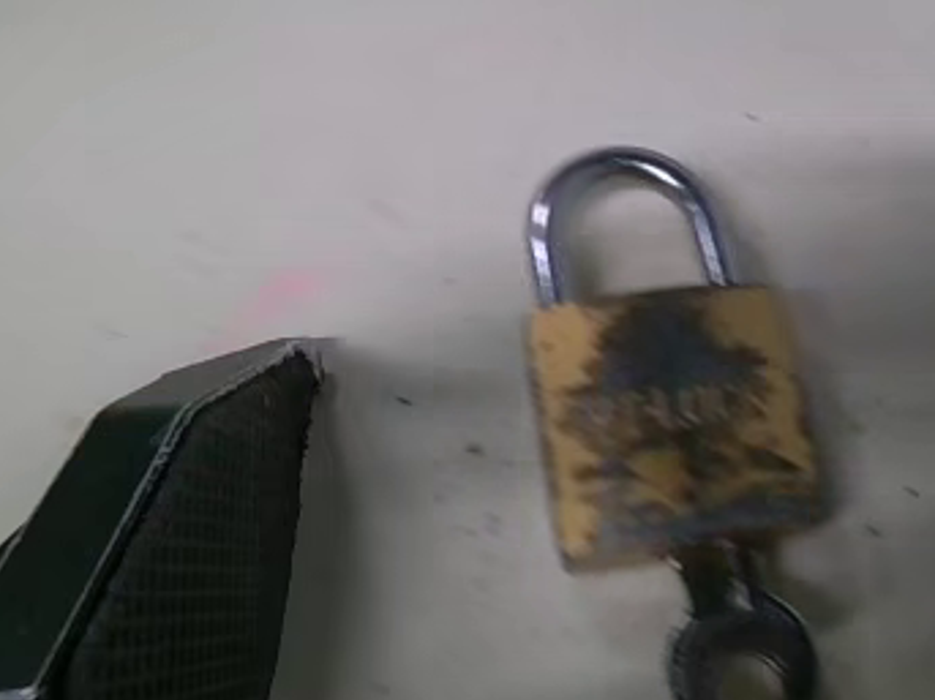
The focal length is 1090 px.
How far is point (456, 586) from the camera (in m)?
0.094
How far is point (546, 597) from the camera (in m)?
0.093
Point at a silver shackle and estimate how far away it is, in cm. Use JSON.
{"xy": [562, 192], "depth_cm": 10.7}
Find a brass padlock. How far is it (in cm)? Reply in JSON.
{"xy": [671, 412], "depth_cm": 9.1}
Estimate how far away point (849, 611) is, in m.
0.093
